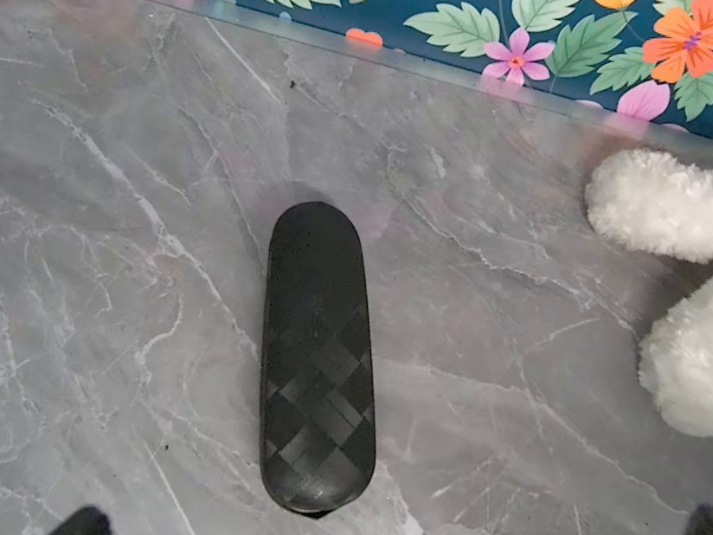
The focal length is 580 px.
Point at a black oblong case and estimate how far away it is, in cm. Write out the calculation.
Position in the image: (316, 331)
Endpoints: (262, 360), (371, 358)
Span in pixels = √((371 - 262)² + (360 - 358)²) = 109 px
Real span ≈ 5.9 cm
Depth = focal length × real span / span in pixels = 580 × 5.9 / 109 = 31.4 cm
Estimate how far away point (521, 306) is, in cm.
39.8
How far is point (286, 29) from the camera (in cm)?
47.0
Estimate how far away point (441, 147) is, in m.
0.45
